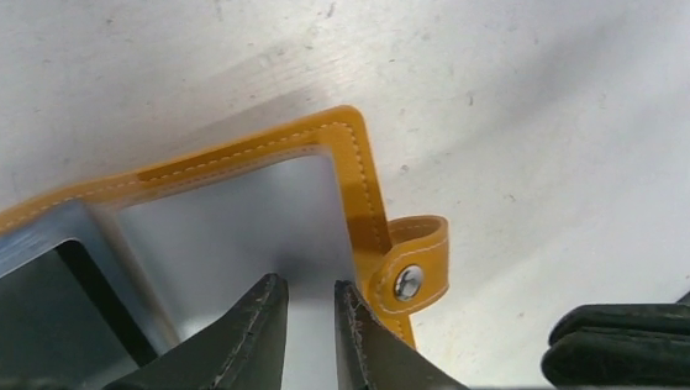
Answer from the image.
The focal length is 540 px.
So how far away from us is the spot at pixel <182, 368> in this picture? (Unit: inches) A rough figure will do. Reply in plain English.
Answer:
The distance between the lens and the spot at pixel <182, 368> is 3 inches.
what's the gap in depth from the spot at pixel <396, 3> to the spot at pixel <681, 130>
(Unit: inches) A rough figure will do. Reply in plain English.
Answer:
Along the optical axis, the spot at pixel <681, 130> is offset behind the spot at pixel <396, 3> by 5 inches.
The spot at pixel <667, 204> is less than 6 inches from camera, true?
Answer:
no
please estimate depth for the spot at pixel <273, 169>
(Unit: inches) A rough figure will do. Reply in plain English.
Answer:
The spot at pixel <273, 169> is at a depth of 5 inches.
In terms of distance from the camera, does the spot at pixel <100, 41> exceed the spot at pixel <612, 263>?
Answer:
no
